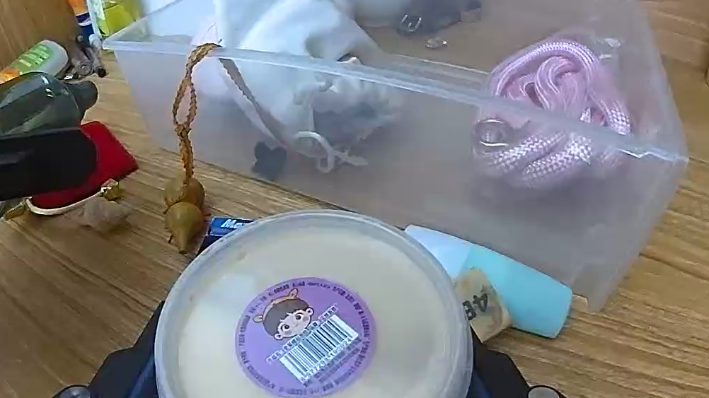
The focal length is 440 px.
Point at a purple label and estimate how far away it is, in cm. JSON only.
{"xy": [306, 333], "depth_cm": 8.8}
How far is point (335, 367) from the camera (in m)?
0.081
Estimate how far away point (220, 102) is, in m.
0.190
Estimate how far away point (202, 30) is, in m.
0.247
